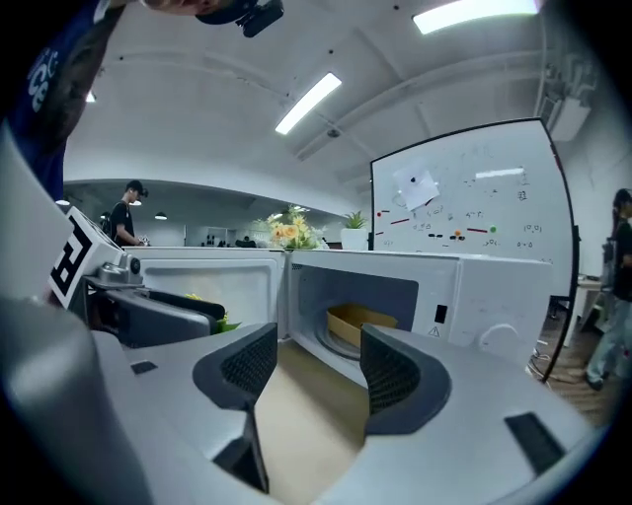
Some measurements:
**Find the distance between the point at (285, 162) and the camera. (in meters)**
3.330m

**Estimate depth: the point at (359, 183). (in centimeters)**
454.7cm

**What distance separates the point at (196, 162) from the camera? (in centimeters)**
214.9cm

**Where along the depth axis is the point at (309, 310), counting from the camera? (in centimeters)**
43.1cm

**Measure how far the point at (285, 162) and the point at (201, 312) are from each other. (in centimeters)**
397.3cm

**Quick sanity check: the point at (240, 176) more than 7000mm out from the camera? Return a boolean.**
False

